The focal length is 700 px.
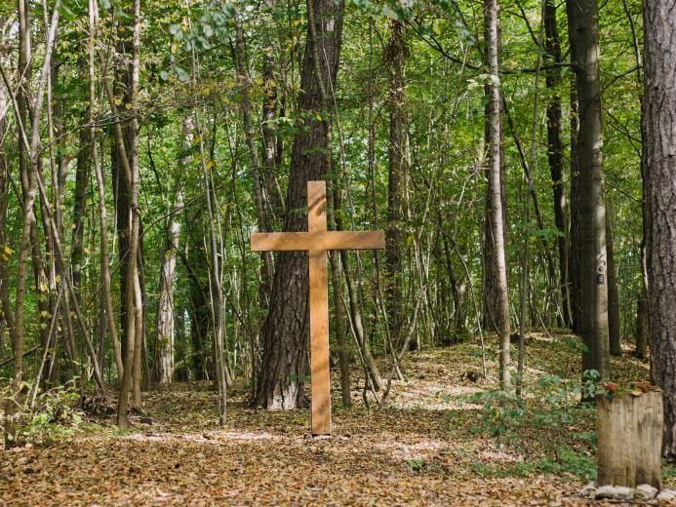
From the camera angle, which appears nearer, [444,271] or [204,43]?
[204,43]

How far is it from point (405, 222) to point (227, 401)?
12.8ft

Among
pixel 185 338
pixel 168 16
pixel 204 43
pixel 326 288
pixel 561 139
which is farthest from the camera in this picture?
pixel 185 338

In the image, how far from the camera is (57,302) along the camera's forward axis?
6670mm

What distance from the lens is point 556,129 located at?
15.2 m

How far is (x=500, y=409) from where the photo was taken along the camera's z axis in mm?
6075

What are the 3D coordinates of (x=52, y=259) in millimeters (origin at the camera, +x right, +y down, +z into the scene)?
(-2848, 63, 6805)

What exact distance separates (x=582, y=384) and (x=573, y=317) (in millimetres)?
9708

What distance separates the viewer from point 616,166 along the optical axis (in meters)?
19.0

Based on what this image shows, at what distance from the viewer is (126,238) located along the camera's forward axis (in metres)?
11.5

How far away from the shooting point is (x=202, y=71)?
32.0 ft

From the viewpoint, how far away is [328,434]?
7467 mm

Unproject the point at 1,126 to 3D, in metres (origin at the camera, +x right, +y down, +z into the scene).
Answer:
(-5.15, -1.95, 10.40)

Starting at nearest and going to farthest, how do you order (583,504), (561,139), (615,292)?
(583,504)
(615,292)
(561,139)

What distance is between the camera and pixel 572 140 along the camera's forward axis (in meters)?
15.0

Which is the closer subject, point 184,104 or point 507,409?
point 507,409

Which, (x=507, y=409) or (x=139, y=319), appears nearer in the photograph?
(x=507, y=409)

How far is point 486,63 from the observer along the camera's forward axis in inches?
394

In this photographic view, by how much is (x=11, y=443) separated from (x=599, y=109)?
306 inches

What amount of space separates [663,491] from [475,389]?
6.23 metres

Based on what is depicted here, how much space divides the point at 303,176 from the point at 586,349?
4151 mm

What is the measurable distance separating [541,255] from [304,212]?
580 inches

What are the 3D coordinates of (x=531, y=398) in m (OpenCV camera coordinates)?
(2.78, 2.09, 10.22)
